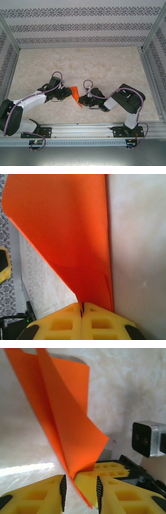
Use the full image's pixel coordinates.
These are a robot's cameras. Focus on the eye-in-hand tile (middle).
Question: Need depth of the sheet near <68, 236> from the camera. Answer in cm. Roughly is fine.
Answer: 8 cm

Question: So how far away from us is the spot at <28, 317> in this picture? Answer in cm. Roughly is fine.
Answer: 37 cm

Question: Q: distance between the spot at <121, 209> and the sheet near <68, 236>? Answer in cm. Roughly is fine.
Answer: 3 cm

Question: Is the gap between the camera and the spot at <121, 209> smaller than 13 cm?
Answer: Yes

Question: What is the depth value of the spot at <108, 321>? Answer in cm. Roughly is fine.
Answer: 7 cm

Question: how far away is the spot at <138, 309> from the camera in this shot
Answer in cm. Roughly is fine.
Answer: 7 cm

